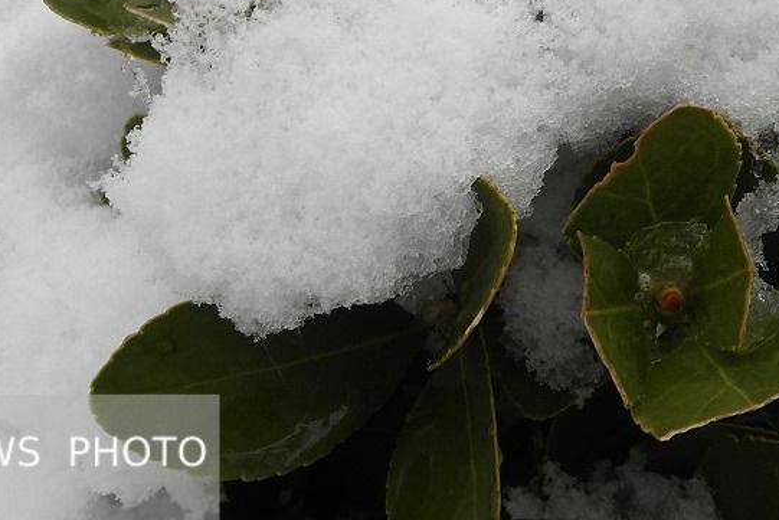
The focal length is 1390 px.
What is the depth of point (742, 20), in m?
0.242
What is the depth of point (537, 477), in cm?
28.0
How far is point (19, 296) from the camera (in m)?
0.276
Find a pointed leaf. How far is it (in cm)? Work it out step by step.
Location: (268, 378)
Endpoints: (92, 380), (403, 373)
Apparent size = sqrt((403 - 92)^2 + (380 - 373)^2) = 311 px
Actual size ≈ 5.5 cm
Distance from the camera = focal length * actual size / apparent size = 1390 * 5.5 / 311 = 24.6 cm
